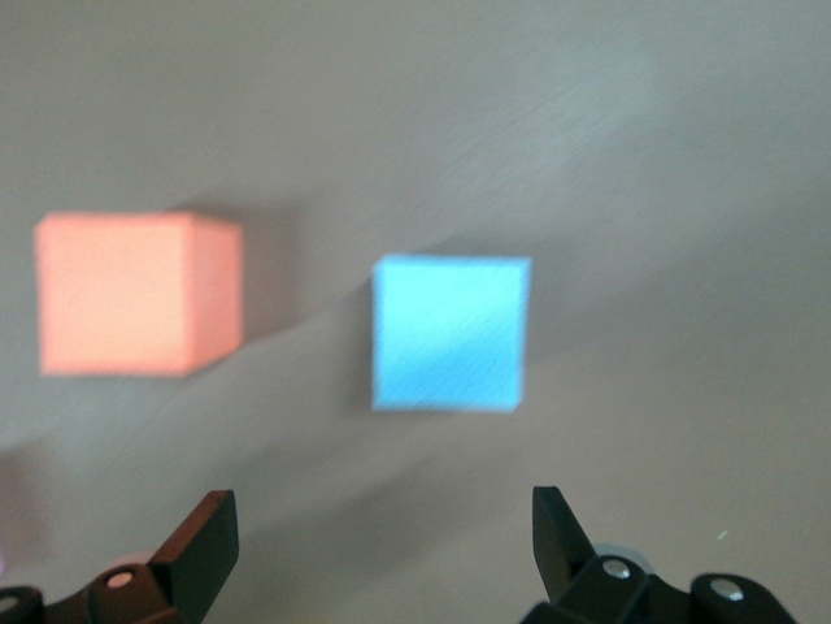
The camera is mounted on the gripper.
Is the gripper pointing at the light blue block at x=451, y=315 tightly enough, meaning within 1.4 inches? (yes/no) No.
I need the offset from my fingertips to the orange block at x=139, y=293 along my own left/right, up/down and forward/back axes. Left 4.0 inches, then up 2.5 inches, then forward 1.8 inches.
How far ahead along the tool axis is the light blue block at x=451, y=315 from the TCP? Roughly 1.6 inches.
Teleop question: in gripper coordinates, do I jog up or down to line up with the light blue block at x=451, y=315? Up.
